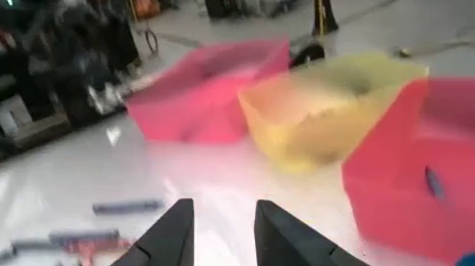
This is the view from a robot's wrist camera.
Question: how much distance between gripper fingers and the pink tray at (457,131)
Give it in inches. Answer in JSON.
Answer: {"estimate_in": 14.7}

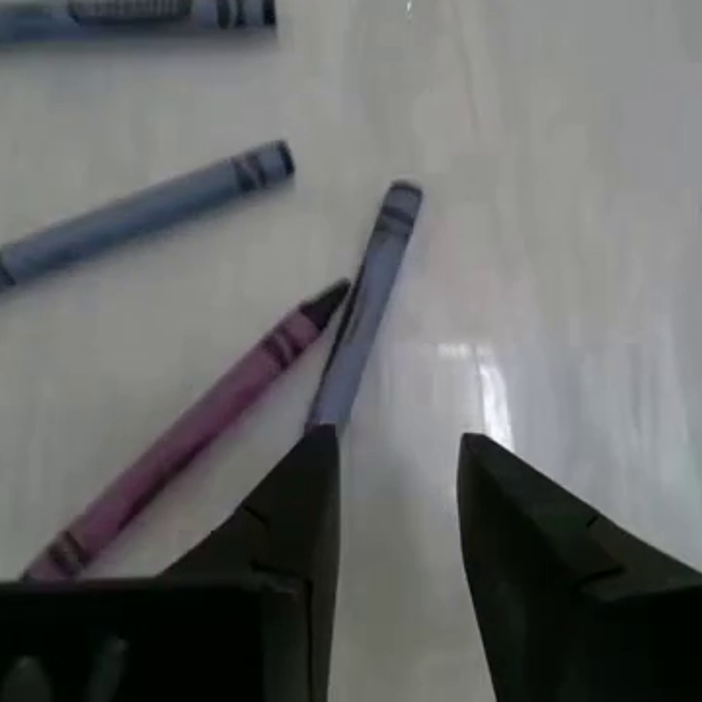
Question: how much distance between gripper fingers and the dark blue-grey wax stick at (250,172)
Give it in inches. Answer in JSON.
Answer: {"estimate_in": 3.1}

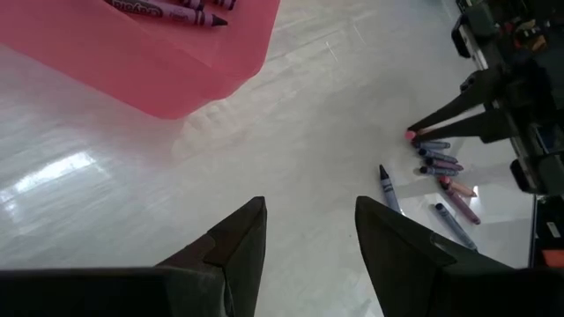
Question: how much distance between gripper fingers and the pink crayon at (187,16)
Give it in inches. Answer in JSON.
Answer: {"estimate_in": 5.2}

